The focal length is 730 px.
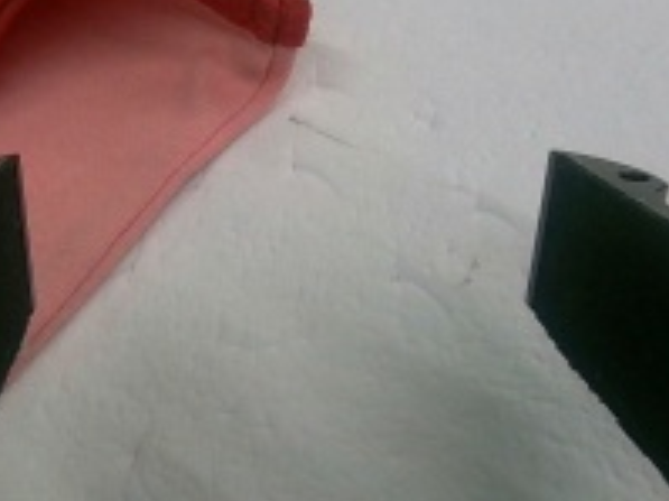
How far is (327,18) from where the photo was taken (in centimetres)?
16.0

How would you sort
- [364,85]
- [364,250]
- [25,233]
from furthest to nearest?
1. [364,85]
2. [364,250]
3. [25,233]

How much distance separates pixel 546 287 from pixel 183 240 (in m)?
0.06

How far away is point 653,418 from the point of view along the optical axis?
0.08 m

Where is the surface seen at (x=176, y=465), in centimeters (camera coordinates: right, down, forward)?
(-2.4, 3.2, 10.9)

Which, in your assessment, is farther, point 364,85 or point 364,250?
point 364,85

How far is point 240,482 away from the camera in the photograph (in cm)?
10.7

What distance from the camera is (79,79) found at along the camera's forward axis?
0.485 feet

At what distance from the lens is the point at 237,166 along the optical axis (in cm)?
14.0

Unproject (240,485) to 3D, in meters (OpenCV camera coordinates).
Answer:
(-0.014, 0.034, 0.107)

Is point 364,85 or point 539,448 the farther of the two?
point 364,85

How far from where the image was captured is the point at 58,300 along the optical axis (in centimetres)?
12.2

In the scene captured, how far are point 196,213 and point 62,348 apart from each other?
0.113 ft

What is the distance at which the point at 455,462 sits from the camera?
0.357 feet

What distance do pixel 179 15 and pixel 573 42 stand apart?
8.0cm

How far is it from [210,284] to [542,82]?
0.247ft

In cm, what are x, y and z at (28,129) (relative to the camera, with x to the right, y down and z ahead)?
(-6.3, -2.5, 14.1)

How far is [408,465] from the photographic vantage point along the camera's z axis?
0.356ft

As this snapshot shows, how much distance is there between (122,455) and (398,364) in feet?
0.15

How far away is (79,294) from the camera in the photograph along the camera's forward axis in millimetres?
123

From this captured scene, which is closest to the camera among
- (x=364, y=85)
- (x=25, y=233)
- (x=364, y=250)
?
(x=25, y=233)

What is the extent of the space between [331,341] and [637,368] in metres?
0.05

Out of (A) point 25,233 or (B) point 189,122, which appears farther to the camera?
(B) point 189,122
